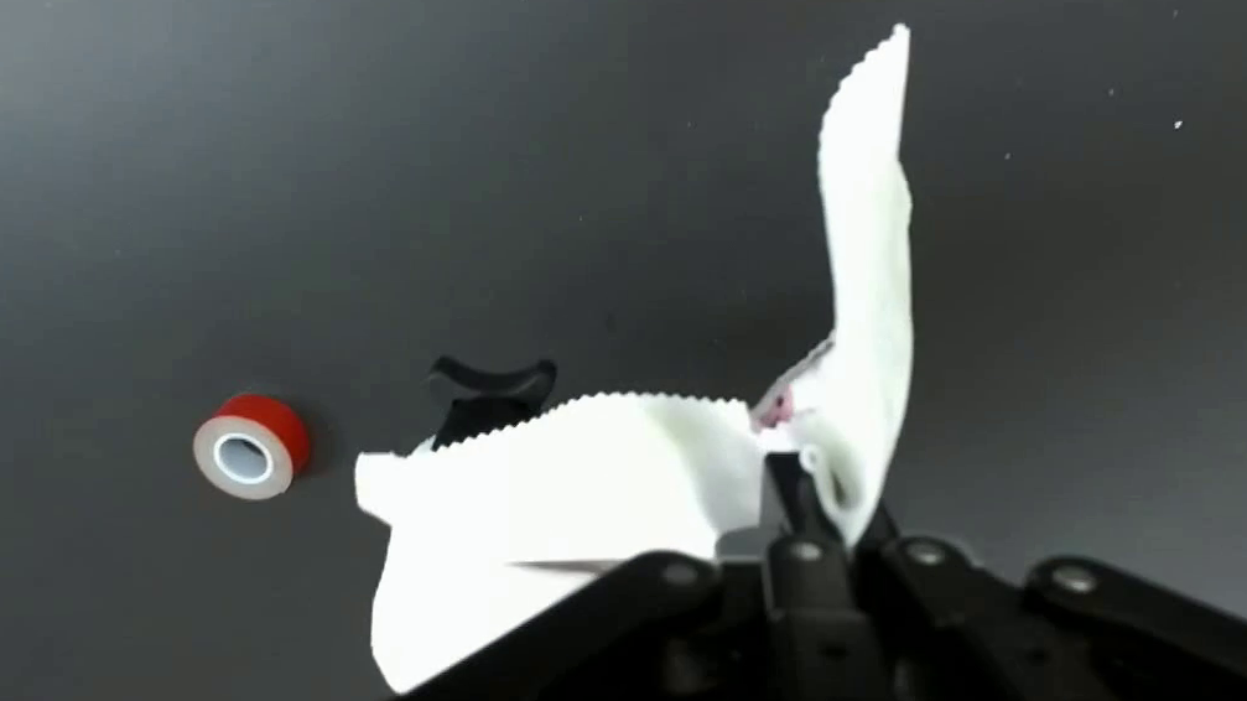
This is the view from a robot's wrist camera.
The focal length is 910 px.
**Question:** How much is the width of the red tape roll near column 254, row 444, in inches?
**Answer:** 2.3 in

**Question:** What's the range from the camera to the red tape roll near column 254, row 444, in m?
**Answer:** 0.470 m

